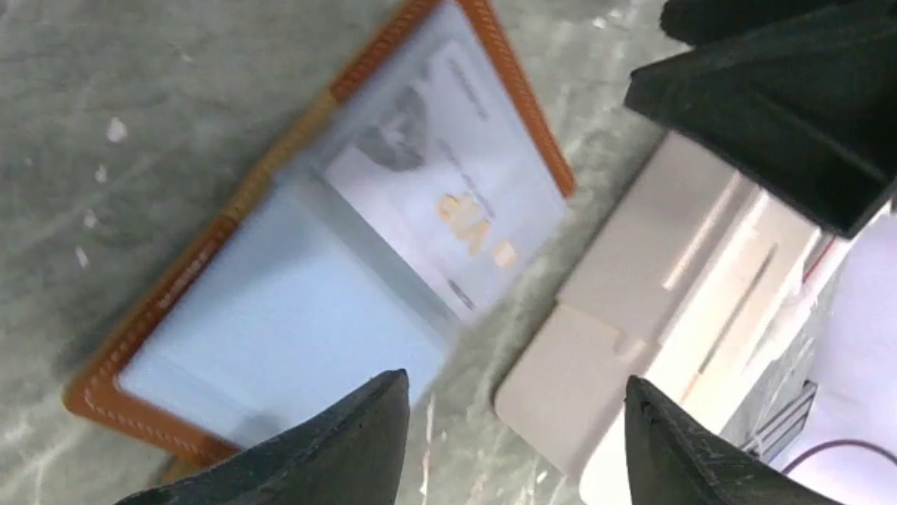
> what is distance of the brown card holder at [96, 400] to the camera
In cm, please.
14.9 cm.
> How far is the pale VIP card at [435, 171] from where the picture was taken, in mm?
193 mm.
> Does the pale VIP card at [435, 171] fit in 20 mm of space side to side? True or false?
False.
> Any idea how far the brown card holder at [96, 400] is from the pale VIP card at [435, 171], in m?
0.106 m.
